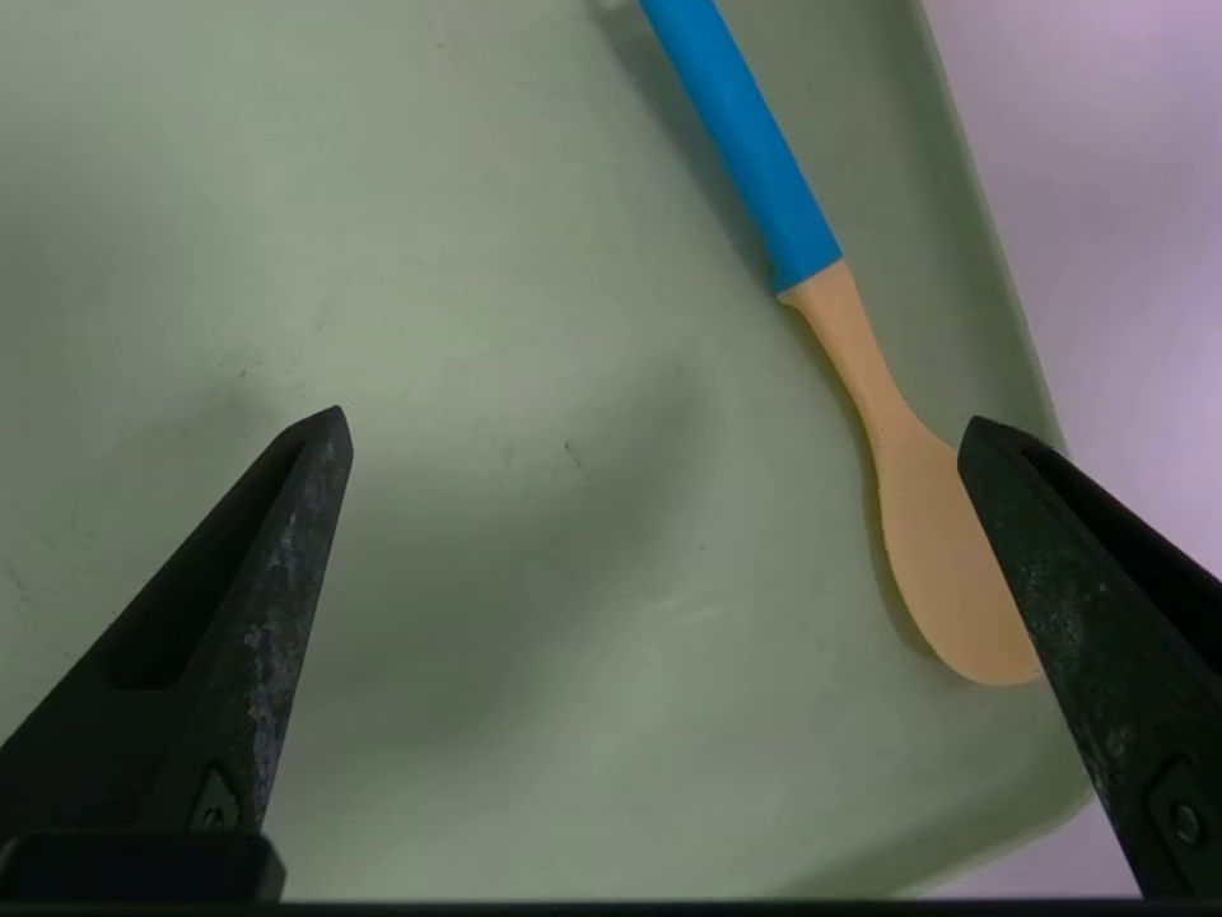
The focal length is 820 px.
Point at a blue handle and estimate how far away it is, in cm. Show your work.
Position in the image: (763, 182)
Opposite edges: (715, 145), (772, 118)
Size in the image = √((772 - 715)² + (145 - 118)²) = 63 px
Physical size ≈ 1.3 cm
Distance from the camera = focal length × physical size / size in the image = 820 × 1.3 / 63 = 16.9 cm
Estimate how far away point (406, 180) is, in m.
0.177
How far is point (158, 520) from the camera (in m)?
0.163
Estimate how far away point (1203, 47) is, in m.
0.224
